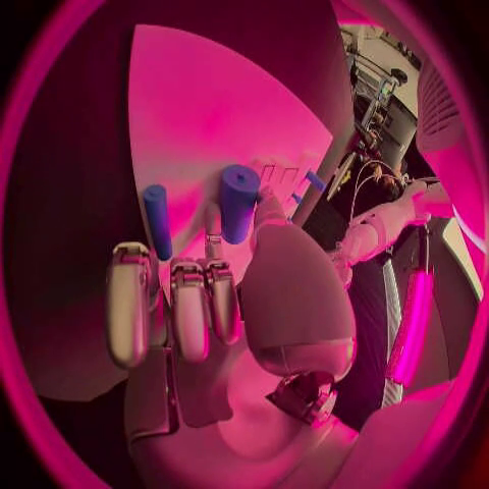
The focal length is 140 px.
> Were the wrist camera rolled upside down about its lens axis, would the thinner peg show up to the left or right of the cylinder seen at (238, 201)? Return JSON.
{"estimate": "right"}
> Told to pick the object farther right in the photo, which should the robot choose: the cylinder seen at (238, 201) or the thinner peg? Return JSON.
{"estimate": "the cylinder"}
